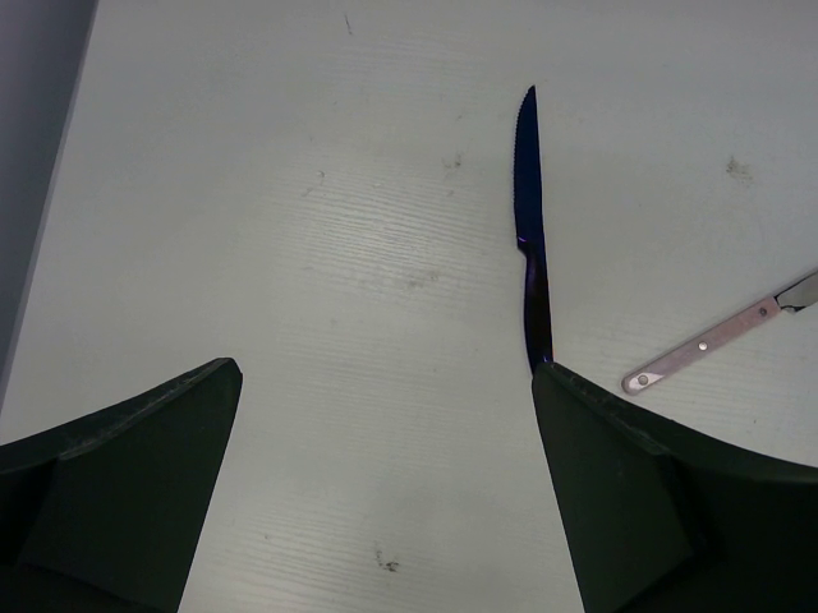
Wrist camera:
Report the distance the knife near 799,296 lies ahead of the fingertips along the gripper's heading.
5.4 inches.
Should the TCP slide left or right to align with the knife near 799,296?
Right.
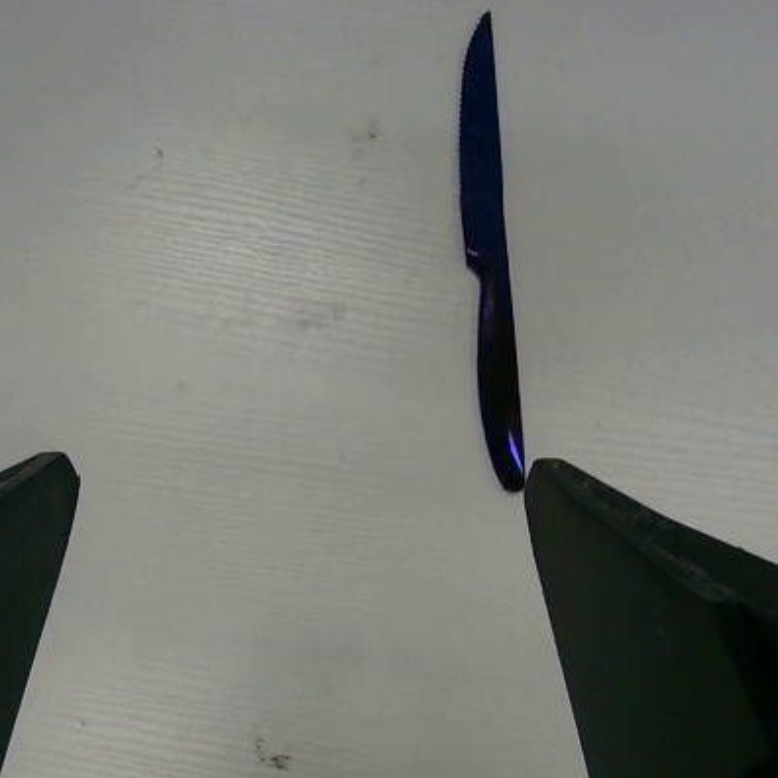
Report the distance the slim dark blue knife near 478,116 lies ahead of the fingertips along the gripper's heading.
9.0 inches.
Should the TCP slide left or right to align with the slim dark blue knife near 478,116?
Right.
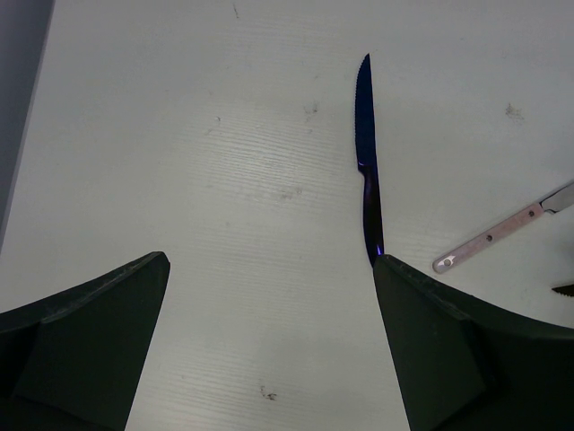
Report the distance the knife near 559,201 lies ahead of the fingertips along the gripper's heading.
5.6 inches.
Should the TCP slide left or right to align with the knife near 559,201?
Right.
